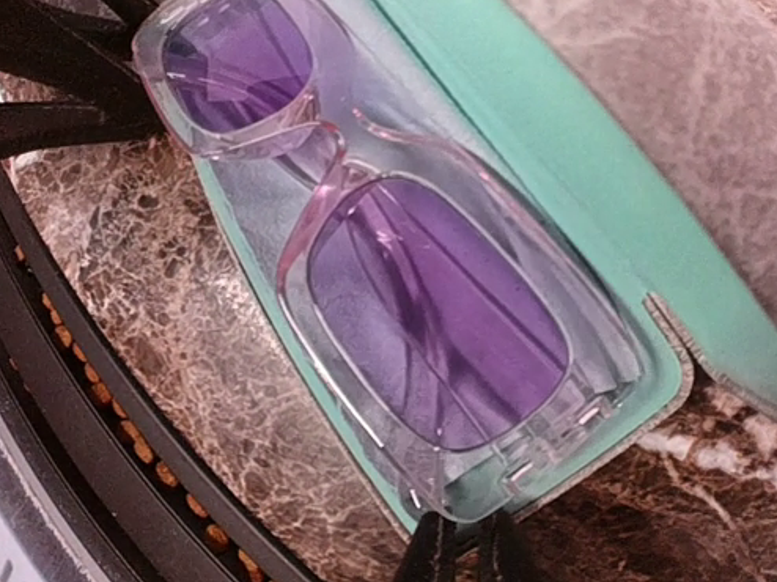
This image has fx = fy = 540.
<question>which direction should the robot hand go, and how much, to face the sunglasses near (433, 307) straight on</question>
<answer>Slide 0.6 centimeters to the left and 4.1 centimeters up.</answer>
